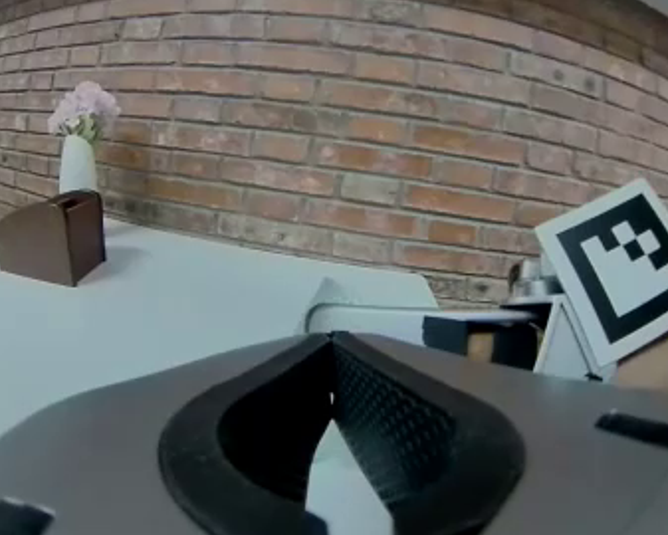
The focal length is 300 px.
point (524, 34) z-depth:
40.9 centimeters
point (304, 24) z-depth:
43.8 centimeters
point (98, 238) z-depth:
41.8 centimeters
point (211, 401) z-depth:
7.1 centimeters
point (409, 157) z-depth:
52.5 centimeters
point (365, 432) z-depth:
9.8 centimeters
